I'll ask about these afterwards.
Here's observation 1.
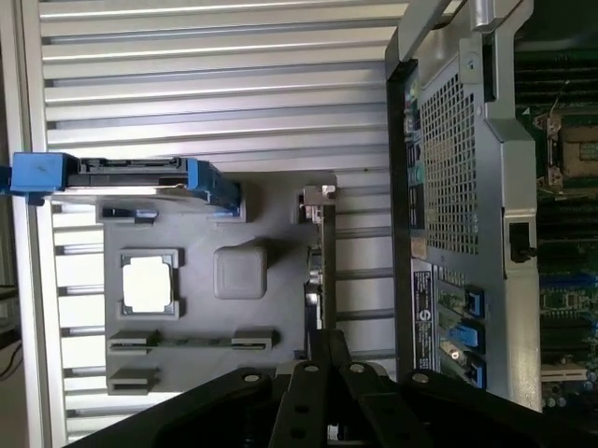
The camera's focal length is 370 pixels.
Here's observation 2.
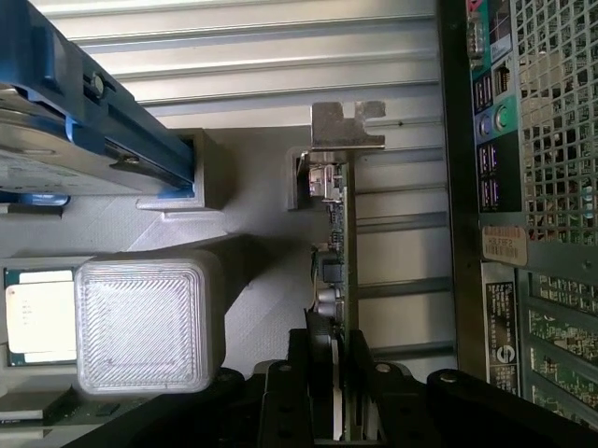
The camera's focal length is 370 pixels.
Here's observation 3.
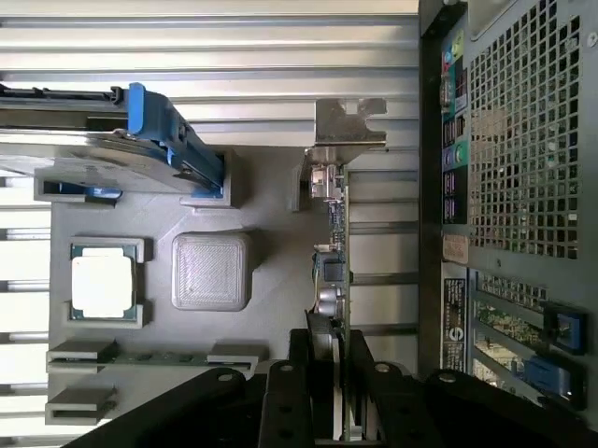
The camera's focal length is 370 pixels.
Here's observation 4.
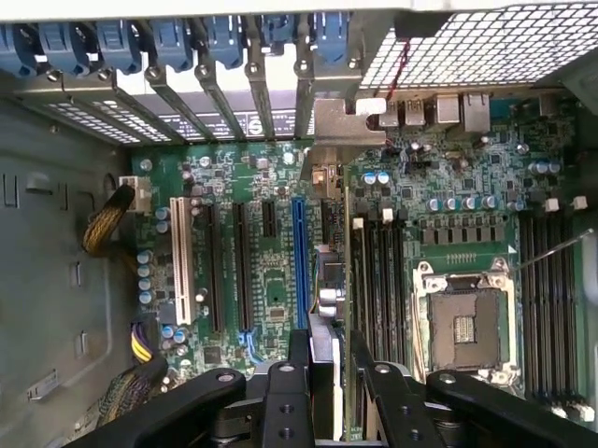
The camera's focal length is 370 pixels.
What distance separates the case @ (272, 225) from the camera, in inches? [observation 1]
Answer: 13.6
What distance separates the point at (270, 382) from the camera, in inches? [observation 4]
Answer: 3.9
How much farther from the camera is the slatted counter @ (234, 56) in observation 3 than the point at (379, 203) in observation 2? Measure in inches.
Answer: 2.3
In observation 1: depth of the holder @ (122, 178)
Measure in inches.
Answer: 7.7
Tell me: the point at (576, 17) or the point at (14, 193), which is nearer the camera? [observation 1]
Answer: point at (14, 193)
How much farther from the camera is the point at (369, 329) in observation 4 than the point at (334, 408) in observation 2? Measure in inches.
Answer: 5.0
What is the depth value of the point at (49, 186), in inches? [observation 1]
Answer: 7.4
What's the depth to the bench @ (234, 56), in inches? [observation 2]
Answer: 8.7
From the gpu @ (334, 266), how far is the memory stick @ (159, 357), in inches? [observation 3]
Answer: 7.2
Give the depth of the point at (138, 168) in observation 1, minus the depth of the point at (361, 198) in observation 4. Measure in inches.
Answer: -2.6
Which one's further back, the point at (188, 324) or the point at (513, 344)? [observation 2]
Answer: point at (513, 344)
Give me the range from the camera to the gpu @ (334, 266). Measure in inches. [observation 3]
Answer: 5.7
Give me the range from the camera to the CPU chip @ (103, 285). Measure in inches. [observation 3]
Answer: 10.1
